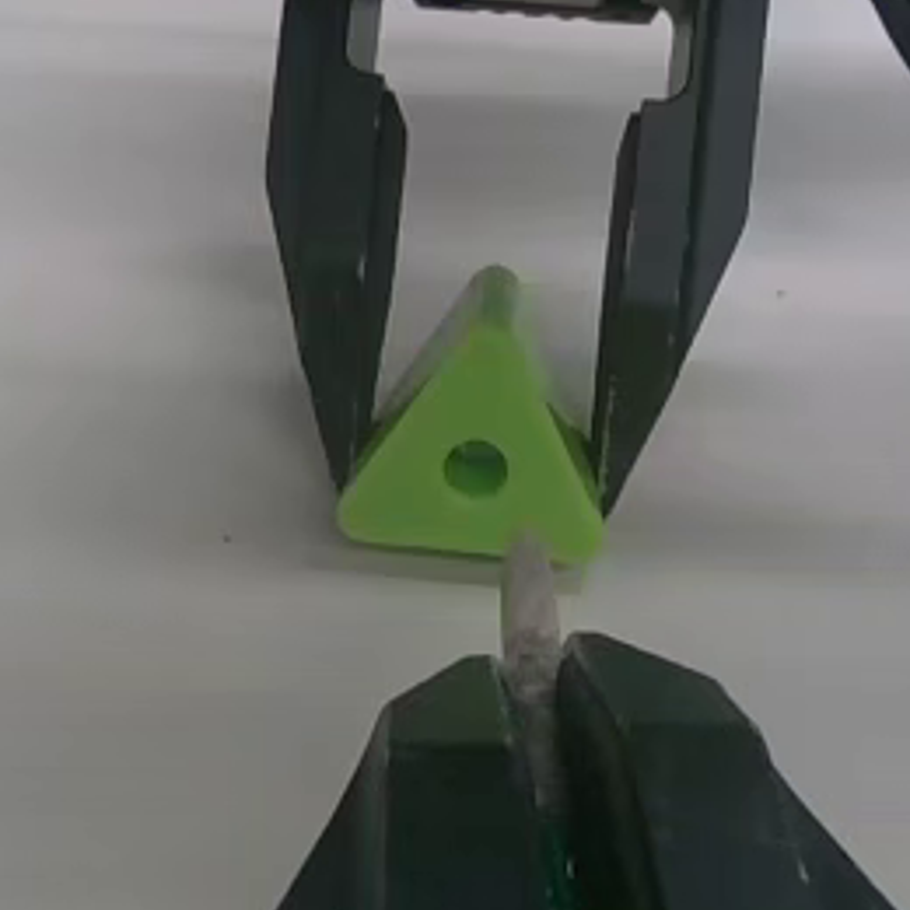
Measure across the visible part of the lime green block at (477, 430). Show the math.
True size ≈ 3.6 cm
Opposite edges: (468, 550), (491, 268)
Size in pixels = √((491 - 468)² + (550 - 268)²) = 283 px
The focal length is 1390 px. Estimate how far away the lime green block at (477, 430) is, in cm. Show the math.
Depth = focal length × true size / size in pixels = 1390 × 3.6 / 283 = 17.7 cm
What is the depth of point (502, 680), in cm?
9.0
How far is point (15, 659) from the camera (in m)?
0.157
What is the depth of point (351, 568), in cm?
17.4
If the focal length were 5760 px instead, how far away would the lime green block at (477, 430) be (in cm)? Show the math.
Depth = focal length × true size / size in pixels = 5760 × 3.6 / 283 = 73.3 cm
